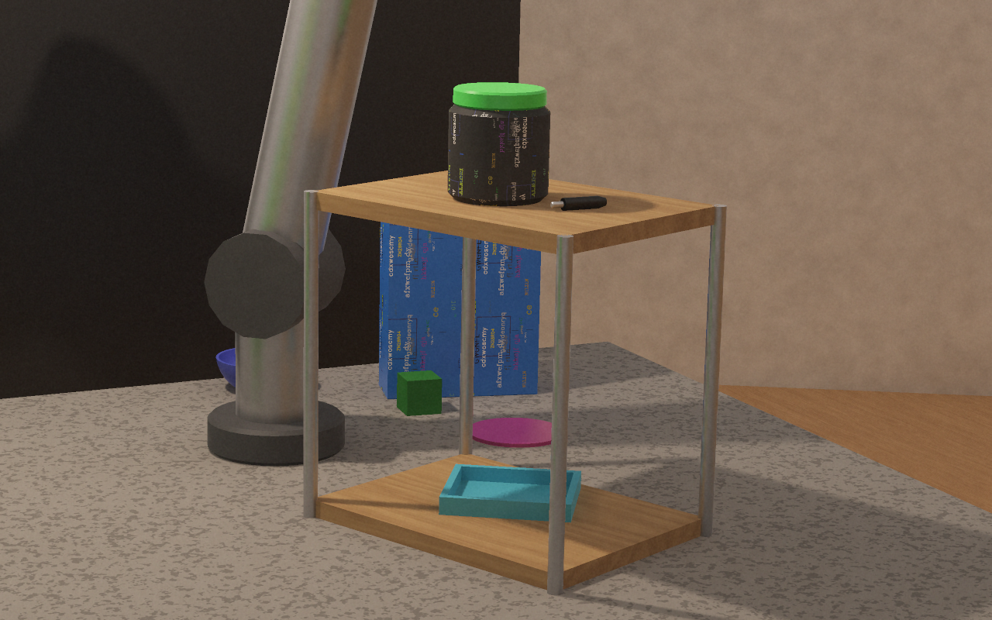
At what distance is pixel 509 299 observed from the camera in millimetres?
2331

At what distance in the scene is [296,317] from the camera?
2043 millimetres

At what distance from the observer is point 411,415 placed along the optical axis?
2264 mm

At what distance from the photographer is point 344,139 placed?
2051 millimetres

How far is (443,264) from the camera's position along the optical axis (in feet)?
7.57

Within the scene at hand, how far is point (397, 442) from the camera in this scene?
7.107 feet

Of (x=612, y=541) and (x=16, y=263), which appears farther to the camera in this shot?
(x=16, y=263)

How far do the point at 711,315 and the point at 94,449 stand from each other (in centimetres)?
65.1

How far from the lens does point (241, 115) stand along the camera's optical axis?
8.676 feet

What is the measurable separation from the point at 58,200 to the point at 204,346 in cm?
26.4

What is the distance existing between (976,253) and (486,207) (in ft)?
12.91

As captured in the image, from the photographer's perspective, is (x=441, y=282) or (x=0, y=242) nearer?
(x=441, y=282)

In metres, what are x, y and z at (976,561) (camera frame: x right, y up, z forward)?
(0.411, -0.215, 1.846)

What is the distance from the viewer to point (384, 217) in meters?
1.81

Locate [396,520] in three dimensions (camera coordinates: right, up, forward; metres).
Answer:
(-0.086, -0.183, 1.871)

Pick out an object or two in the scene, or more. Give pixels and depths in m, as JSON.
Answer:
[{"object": "plug", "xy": [580, 203], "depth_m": 1.795}, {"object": "block", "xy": [418, 393], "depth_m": 2.261}]

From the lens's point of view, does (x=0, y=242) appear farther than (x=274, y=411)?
Yes

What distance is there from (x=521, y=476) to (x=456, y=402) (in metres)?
0.36
